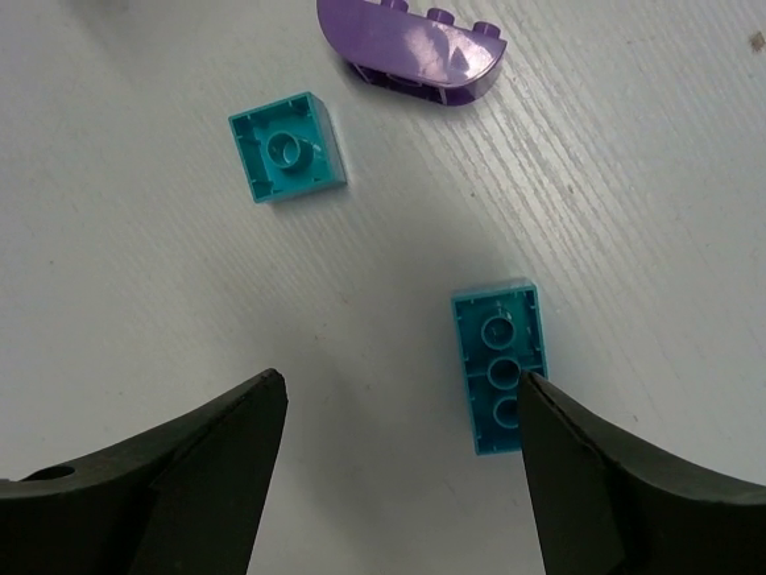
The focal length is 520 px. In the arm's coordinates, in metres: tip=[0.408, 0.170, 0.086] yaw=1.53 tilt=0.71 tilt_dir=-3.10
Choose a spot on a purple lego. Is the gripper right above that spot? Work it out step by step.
Purple lego: at (419, 56)
Where the gripper would land: (419, 333)
Gap right in the picture ≈ 0.002 m
Gap up in the picture ≈ 0.099 m
Picture right, in the arm's axes = (cos(yaw), sin(yaw)) = (cos(1.53), sin(1.53)) = (0.041, 0.999)
Picture up, in the arm's axes = (-sin(yaw), cos(yaw)) = (-0.999, 0.041)
Move = gap right * picture right + gap up * picture up = 0.002 * (0.041, 0.999) + 0.099 * (-0.999, 0.041) = (-0.099, 0.006) m
New position = tip + move = (0.408, 0.170) + (-0.099, 0.006) = (0.309, 0.176) m
Distance to move = sqrt((-0.099)^2 + 0.006^2) = 0.099 m
Lined up (within 0.02 m)? 0.099 >= 0.02, so no
